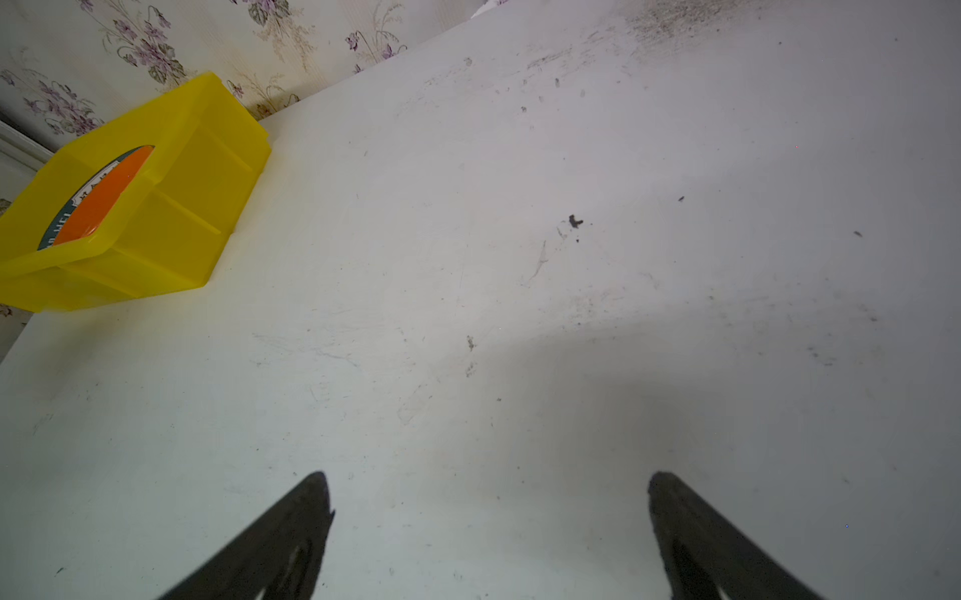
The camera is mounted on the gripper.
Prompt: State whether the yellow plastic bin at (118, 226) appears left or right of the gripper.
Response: left

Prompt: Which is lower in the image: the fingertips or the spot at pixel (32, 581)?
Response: the spot at pixel (32, 581)

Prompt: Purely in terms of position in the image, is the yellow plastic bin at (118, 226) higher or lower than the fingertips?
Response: higher

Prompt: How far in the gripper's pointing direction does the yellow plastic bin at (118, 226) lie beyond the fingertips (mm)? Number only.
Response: 242

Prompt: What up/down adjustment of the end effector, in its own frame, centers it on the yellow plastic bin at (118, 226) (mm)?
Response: up by 4

